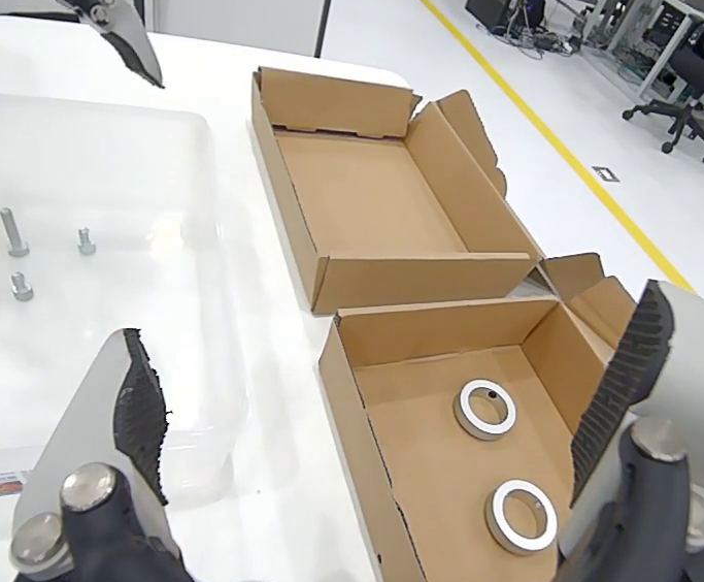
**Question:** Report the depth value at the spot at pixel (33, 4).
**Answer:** approximately 10.3 in

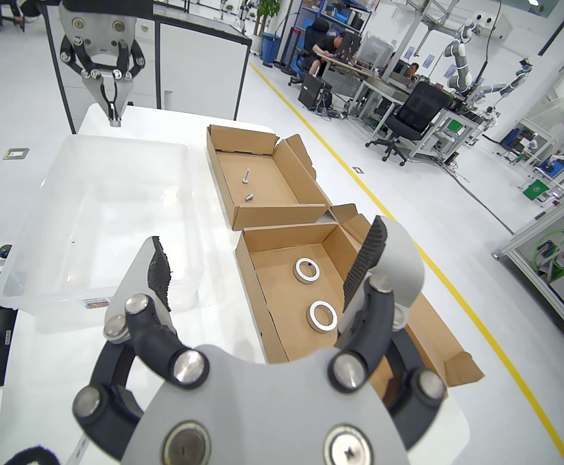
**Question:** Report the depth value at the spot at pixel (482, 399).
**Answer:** approximately 41.8 in

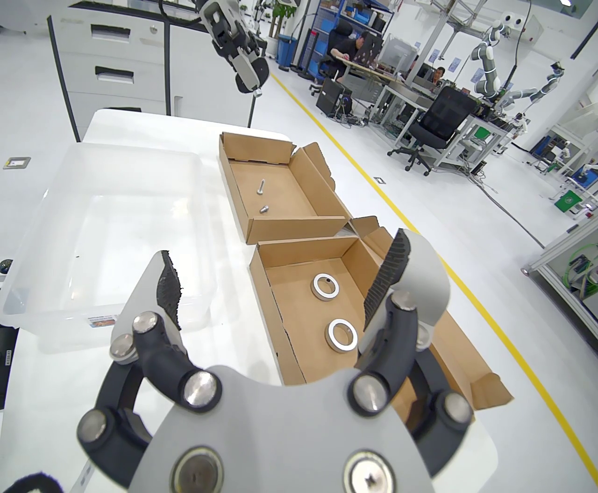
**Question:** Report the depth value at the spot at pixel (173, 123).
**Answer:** approximately 26.0 in

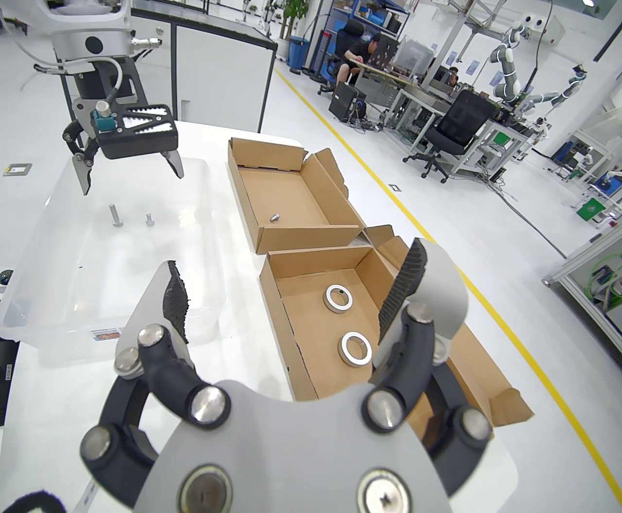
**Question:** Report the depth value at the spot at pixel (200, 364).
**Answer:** approximately 11.4 in

